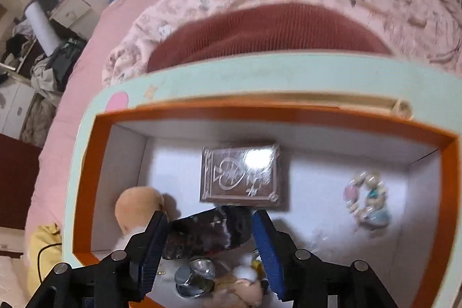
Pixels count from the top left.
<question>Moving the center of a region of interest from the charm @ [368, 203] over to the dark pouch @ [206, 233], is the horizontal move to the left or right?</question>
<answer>Left.</answer>
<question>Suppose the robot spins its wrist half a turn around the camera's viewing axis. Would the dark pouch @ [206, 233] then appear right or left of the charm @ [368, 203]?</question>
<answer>Right.</answer>
